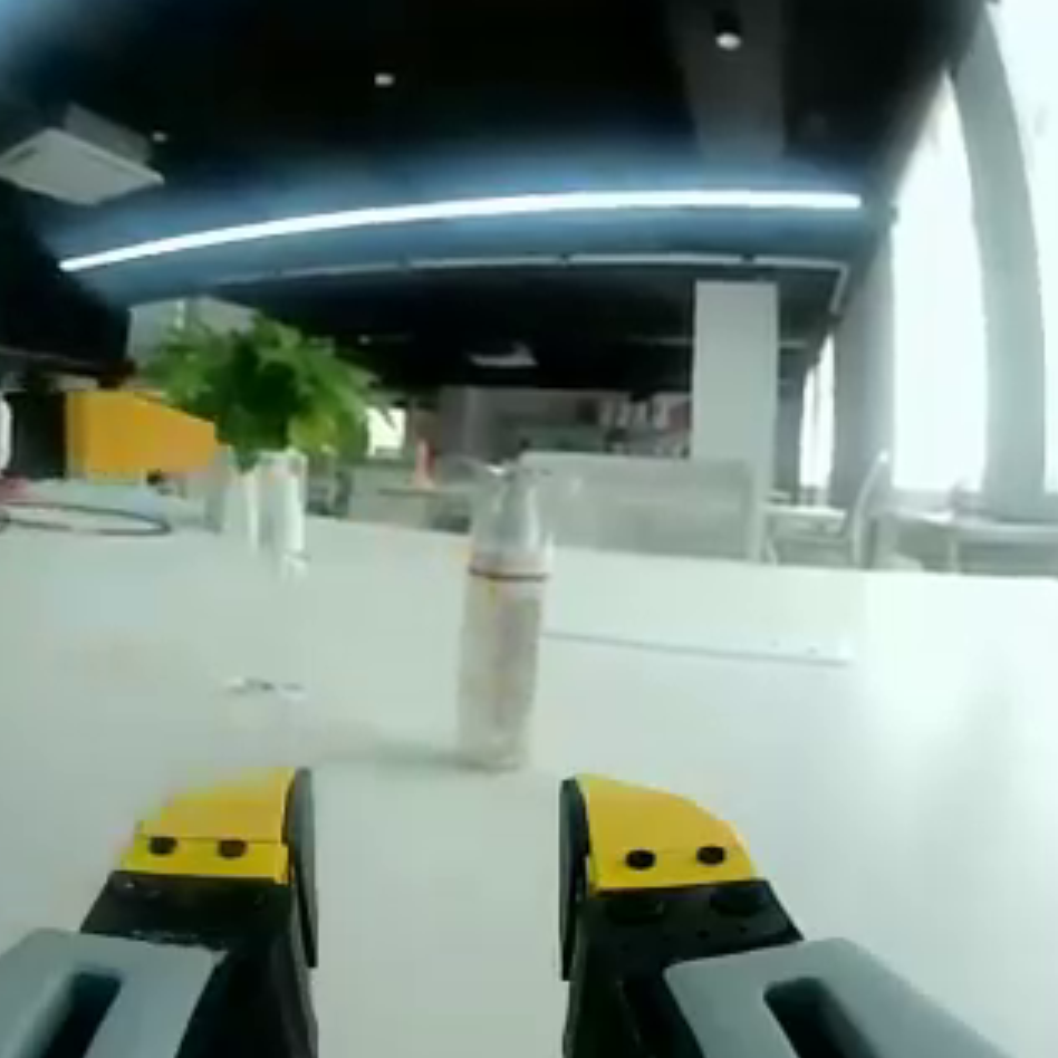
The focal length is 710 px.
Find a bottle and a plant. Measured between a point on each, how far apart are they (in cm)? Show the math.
Bottle: at (507, 570), depth ~ 27.4 cm
Plant: at (276, 386), depth ~ 95.4 cm
Offset across the image ~ 29.8 cm
Depth offset = 95.4 - 27.4 = 68.0 cm
Total distance = sqrt(offset across the image**2 + depth offset**2) = sqrt(29.8**2 + 68.0**2) = 74.2 cm
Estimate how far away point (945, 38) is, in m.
2.188
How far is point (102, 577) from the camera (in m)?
0.585
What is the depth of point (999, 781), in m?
0.218
